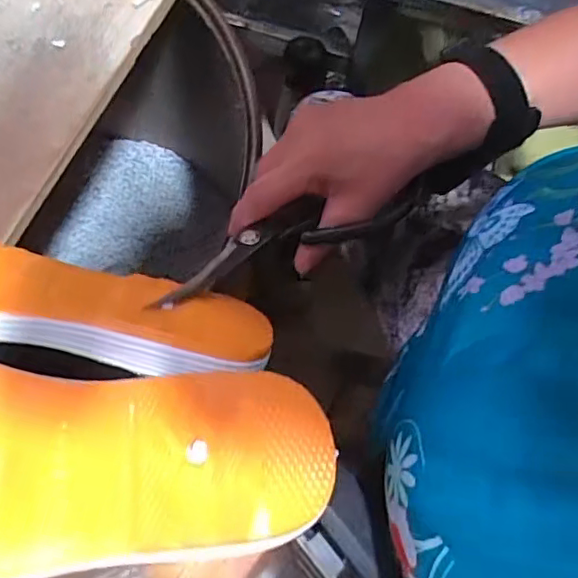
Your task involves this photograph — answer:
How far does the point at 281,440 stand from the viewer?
10.05 inches

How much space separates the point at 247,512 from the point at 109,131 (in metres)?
0.79

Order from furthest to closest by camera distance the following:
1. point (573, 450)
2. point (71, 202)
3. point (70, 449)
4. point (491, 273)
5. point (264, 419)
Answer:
point (71, 202)
point (491, 273)
point (264, 419)
point (70, 449)
point (573, 450)

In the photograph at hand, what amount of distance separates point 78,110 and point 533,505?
41.3 cm

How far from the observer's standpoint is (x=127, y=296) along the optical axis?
30.9 cm

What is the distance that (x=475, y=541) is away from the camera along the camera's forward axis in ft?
0.76

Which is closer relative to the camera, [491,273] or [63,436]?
[63,436]

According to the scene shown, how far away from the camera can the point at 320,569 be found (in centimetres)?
29.7

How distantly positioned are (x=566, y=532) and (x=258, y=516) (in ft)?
0.36

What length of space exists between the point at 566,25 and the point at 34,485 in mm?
388

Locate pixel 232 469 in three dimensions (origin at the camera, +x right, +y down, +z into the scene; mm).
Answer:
(-25, 74, 246)

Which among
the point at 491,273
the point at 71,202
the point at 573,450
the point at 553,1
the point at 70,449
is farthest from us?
the point at 71,202

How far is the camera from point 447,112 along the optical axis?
346 mm

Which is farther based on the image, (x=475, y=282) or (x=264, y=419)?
(x=475, y=282)

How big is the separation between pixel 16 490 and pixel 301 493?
0.11 m

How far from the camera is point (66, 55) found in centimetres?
46.0

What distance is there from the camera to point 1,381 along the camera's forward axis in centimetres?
24.3

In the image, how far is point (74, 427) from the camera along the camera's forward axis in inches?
9.47

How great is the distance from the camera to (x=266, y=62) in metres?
0.94

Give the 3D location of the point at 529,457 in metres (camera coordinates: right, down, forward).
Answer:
(0.084, 0.059, 0.218)

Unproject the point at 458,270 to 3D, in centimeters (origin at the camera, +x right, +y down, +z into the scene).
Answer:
(8.9, -1.1, 31.9)

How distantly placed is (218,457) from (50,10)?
413mm

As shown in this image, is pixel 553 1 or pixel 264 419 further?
pixel 553 1
